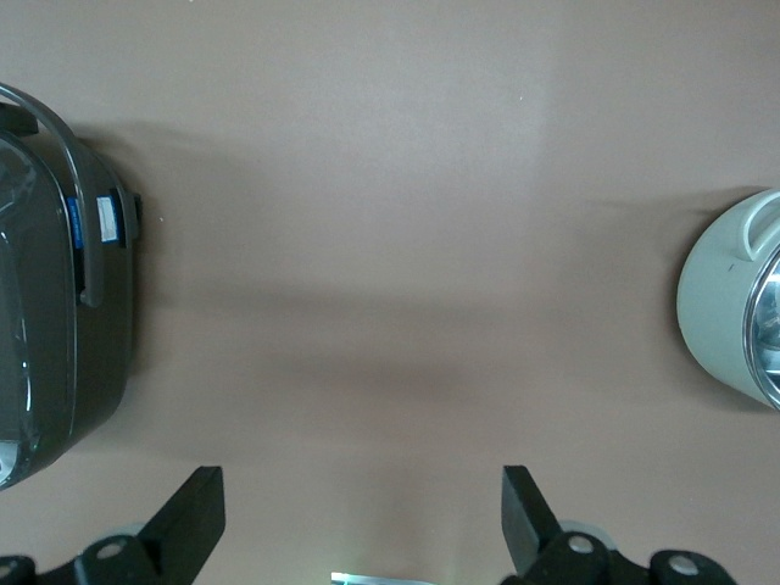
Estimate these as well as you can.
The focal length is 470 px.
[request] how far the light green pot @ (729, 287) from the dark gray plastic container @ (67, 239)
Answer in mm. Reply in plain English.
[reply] Around 634 mm.
